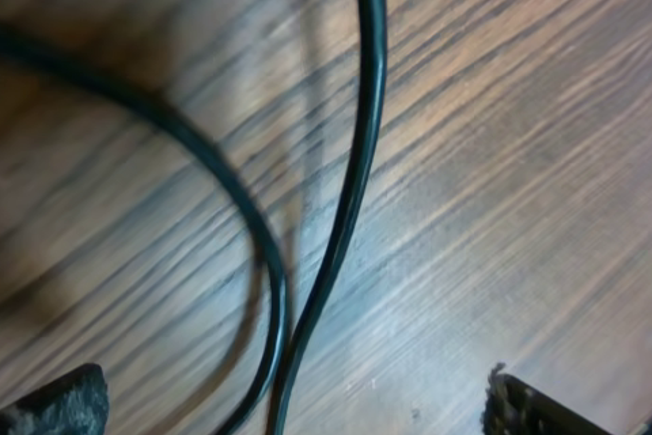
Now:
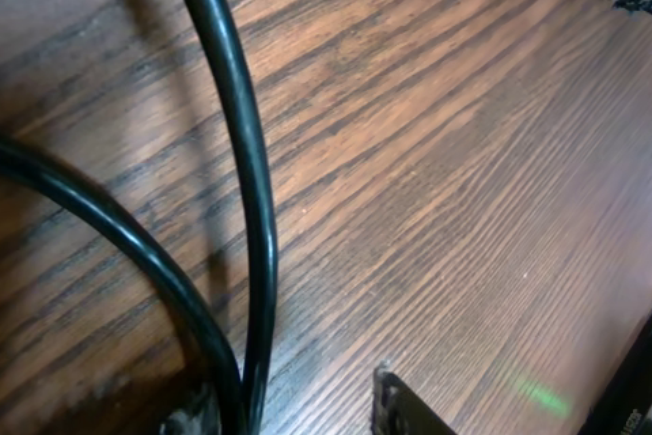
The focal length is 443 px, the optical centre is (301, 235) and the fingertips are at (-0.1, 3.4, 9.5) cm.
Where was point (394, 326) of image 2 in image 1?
[538, 193]
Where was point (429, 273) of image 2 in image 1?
[579, 147]
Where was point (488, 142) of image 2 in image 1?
out of view
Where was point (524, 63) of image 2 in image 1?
out of view
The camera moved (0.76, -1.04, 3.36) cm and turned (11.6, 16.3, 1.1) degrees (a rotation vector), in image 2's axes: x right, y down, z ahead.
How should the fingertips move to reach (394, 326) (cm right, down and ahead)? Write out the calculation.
Same point in image 1: (538, 193)
Lens distortion: small
Without the rotation = (538, 193) rotated by (-11.6, -16.3, -1.1) degrees = (394, 280)
Disparity in y = 280 - 326 = -46 px
Pixels from centre = 280 - 235 = 45 px
Depth = (focal length × move down - pixels from centre × move ahead) / disparity = (443 × (-1.04) - 45 × 3.36) / (-46) = (-460.72 - 151.2) / (-46) = -611.92 / (-46) = 13.3 cm
Right of the camera = (x - centre x) × depth / focal length = (394 - 301) × 13.3 / 443 = 2.8 cm
Down from the camera = (y - centre y) × depth / focal length = (326 - 235) × 13.3 / 443 = 2.7 cm
Offset = (right, down, depth) - fingertips = (2.8, 2.7, 13.3) - (-0.1, 3.4, 9.5) = (2.9, -0.7, 3.8) cm
Would closing now pinch that exact spot? no
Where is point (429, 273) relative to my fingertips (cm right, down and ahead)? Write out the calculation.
Same point in image 1: (579, 147)
Lens distortion: small
Without the rotation = (579, 147) rotated by (-11.6, -16.3, -1.1) degrees = (422, 240)
Disparity in y = 240 - 273 = -33 px
Pixels from centre = 240 - 235 = 5 px
Depth = (focal length × move down - pixels from centre × move ahead) / disparity = (443 × (-1.04) - 5 × 3.36) / (-33) = (-460.72 - 16.8) / (-33) = -477.52 / (-33) = 14.5 cm
Right of the camera = (x - centre x) × depth / focal length = (429 - 301) × 14.5 / 443 = 4.2 cm
Down from the camera = (y - centre y) × depth / focal length = (273 - 235) × 14.5 / 443 = 1.2 cm
Offset = (right, down, depth) - fingertips = (4.2, 1.2, 14.5) - (-0.1, 3.4, 9.5) = (4.3, -2.2, 5.0) cm
Would closing now pinch that exact spot? no
